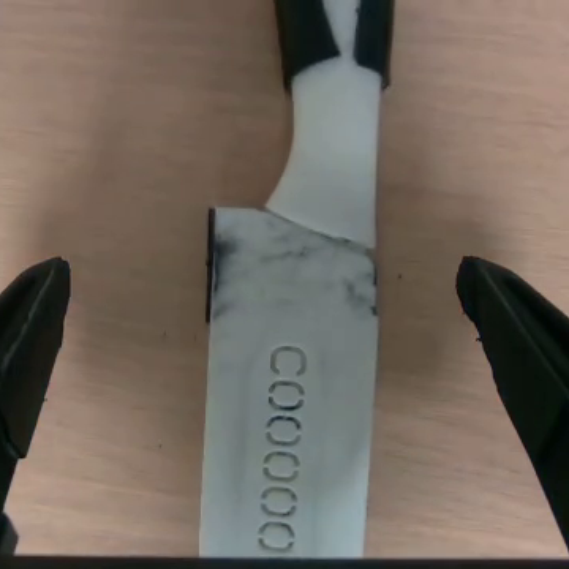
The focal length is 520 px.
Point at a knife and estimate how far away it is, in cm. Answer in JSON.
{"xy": [291, 313], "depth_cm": 11.8}
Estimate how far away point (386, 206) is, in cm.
13.9
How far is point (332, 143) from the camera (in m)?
0.12
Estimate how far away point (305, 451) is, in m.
0.12
